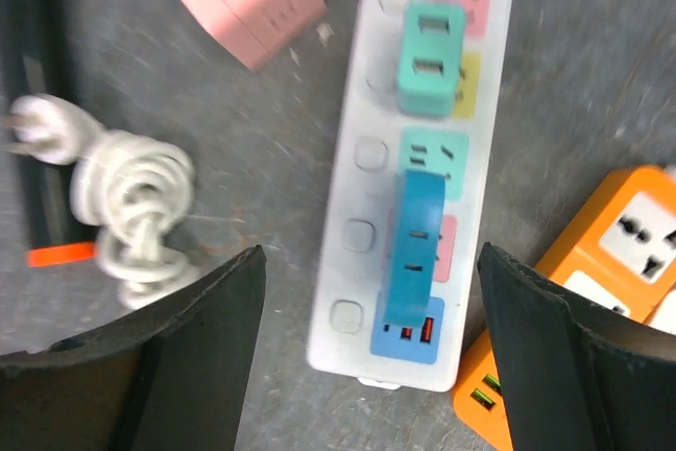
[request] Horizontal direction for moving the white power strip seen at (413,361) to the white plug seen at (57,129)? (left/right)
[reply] left
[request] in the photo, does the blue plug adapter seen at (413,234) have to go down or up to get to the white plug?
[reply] up
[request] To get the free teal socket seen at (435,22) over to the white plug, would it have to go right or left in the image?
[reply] left
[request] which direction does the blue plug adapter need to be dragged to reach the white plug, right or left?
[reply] left
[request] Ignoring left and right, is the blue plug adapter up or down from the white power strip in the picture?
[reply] up
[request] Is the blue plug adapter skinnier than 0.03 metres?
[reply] yep
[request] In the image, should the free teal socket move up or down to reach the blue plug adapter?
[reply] down
